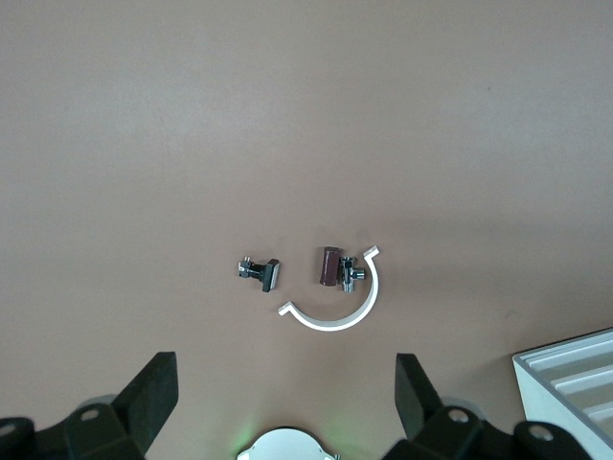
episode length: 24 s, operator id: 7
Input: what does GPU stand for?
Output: graphics processing unit
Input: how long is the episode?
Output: 24 s
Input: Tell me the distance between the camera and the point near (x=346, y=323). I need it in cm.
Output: 63.8 centimetres.
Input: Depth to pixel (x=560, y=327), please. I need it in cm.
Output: 66.0 centimetres.
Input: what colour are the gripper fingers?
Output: black
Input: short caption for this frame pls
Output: Small parts between gripper fingers
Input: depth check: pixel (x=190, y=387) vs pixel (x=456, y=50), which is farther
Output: Pixel (x=190, y=387).
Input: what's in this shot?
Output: A few small dark parts and a curved white strip lie on a plain beige surface, with black gripper fingers at the bottom and part of a white slatted object at the right edge.
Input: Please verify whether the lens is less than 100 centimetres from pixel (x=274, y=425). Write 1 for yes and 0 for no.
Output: 1
